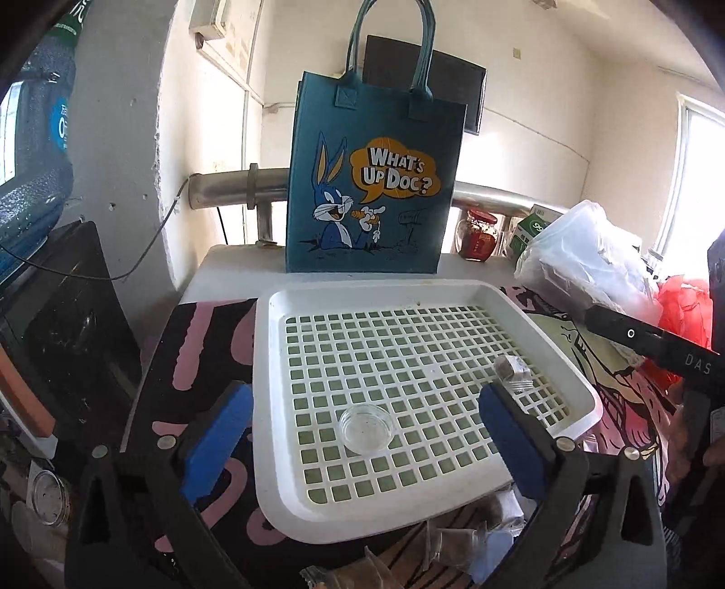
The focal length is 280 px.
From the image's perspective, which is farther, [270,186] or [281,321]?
[270,186]

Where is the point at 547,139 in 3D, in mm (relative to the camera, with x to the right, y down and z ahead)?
(1423, -1281, 1532)

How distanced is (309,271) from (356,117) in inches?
9.57

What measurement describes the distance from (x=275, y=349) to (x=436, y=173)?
345 mm

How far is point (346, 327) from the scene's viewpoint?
300mm

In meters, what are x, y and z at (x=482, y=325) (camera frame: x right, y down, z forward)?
(0.151, 0.027, 0.333)

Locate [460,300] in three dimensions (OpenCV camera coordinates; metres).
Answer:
(0.133, -0.005, 0.369)

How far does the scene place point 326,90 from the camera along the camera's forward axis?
0.954ft

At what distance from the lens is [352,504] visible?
0.144m

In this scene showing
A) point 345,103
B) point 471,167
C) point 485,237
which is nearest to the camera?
point 345,103

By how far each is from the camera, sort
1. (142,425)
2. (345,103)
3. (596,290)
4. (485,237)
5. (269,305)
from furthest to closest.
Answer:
(485,237), (596,290), (345,103), (269,305), (142,425)

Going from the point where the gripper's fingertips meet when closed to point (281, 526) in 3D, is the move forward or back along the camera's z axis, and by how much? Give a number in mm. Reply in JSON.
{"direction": "back", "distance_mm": 21}

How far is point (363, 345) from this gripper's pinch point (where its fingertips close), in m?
0.148

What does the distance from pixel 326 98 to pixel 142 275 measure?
14.15 inches

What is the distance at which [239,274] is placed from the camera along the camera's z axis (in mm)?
383

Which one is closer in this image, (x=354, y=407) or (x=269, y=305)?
(x=354, y=407)

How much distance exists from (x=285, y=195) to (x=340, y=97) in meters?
0.194

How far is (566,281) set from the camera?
39.5 cm

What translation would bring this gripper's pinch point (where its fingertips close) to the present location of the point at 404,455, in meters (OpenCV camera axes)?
(0.030, 0.077, 0.051)

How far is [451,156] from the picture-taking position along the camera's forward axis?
37.4 cm

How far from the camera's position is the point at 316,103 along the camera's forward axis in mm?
295

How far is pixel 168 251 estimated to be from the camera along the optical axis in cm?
31.8

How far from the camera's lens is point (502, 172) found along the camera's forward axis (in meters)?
1.616

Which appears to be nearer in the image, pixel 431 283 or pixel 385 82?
pixel 431 283

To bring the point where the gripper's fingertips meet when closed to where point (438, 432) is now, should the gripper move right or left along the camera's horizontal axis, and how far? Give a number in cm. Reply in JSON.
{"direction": "right", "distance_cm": 5.9}

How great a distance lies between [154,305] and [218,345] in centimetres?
19.0

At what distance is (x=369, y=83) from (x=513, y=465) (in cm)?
155.4
